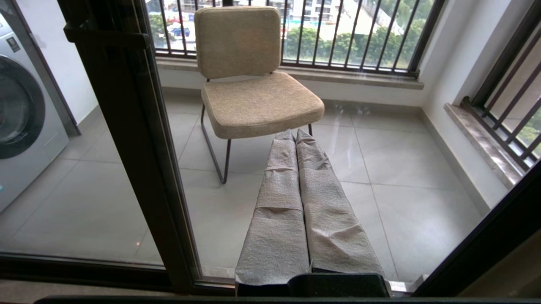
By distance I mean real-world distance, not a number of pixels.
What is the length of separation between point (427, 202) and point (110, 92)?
160.3 cm

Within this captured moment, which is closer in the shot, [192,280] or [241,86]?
[192,280]

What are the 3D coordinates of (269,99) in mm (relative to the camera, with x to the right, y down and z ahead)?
(-18, -343, 1548)

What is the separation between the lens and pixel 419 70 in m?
2.060

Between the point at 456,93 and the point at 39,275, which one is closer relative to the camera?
the point at 39,275

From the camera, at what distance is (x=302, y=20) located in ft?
6.278

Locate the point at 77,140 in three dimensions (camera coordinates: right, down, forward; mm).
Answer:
(-1253, -128, 1754)

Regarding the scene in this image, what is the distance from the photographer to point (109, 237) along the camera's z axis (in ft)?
4.253

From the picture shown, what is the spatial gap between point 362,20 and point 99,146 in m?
1.937

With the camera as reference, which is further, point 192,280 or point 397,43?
point 397,43

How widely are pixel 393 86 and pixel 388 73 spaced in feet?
0.399

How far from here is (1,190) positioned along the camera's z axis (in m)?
1.295

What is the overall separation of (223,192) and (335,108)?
115.4 centimetres

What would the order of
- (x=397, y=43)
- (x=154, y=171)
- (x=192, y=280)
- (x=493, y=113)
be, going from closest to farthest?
(x=154, y=171) → (x=192, y=280) → (x=493, y=113) → (x=397, y=43)

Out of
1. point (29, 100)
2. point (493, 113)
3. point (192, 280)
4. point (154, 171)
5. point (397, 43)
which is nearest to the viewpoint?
point (154, 171)

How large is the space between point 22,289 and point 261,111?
1.249 m

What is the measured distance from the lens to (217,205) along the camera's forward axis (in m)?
1.463

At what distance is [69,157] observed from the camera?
1652 mm

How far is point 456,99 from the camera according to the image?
1798mm

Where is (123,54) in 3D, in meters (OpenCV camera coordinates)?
(-0.249, -0.178, 0.457)

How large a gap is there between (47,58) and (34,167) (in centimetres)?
60.7

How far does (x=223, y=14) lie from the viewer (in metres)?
1.510

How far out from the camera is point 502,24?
1.509 m
